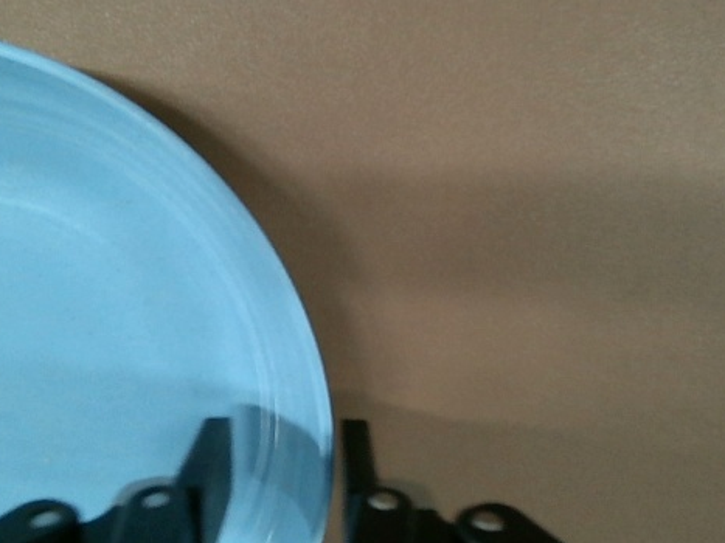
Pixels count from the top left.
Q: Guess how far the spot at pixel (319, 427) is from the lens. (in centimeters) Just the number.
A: 15
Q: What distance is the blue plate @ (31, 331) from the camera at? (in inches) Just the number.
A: 6
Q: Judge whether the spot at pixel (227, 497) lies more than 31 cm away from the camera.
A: No
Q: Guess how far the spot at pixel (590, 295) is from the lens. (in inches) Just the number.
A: 6
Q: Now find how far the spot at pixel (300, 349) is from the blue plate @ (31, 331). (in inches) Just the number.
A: 3
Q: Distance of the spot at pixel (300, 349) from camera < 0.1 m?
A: No
